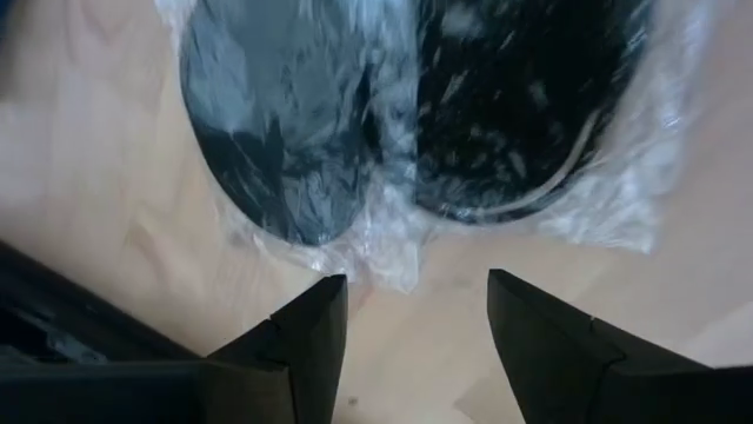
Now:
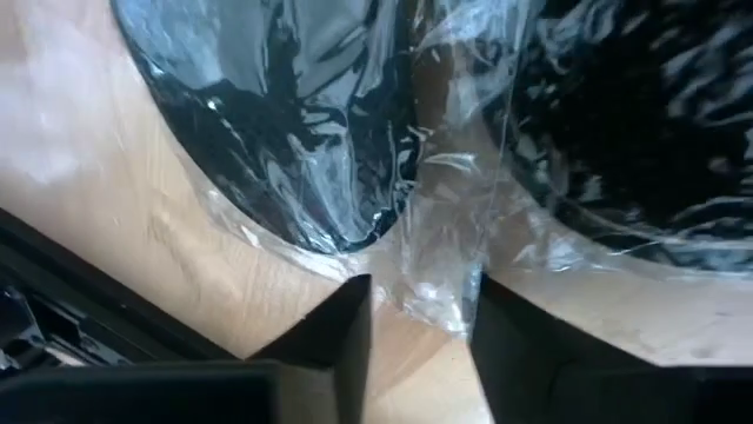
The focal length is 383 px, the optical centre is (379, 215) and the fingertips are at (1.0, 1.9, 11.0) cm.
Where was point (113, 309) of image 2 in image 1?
[77, 306]
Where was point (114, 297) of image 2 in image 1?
[80, 300]
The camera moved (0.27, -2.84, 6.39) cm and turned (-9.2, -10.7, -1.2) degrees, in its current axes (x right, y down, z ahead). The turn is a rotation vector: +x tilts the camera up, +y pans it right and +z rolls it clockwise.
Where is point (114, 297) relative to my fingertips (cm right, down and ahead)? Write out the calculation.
In image 1: (80, 300)
Lens distortion: small
With the camera's turn undone = (80, 300) rotated by (9.2, 10.7, 1.2) degrees = (185, 226)
Disparity in x = 185 − 114 = 71 px
Pixels from centre = 185 − 379 = -194 px
Depth = (focal length × move right − pixels from centre × move ahead) ÷ disparity = (383 × 0.27 − (-194) × 6.39) ÷ 71 = (103.41 − (-1239.66)) ÷ 71 = 1343.07 ÷ 71 = 18.9 cm
Right of the camera ≈ -13.3 cm
Down from the camera ≈ 4.1 cm
From the fingertips = (right, down, depth) − fingertips = (-13.3, 4.1, 18.9) − (1.0, 1.9, 11.0) = (-14.3, 2.2, 7.9) cm
Between the fingers? no
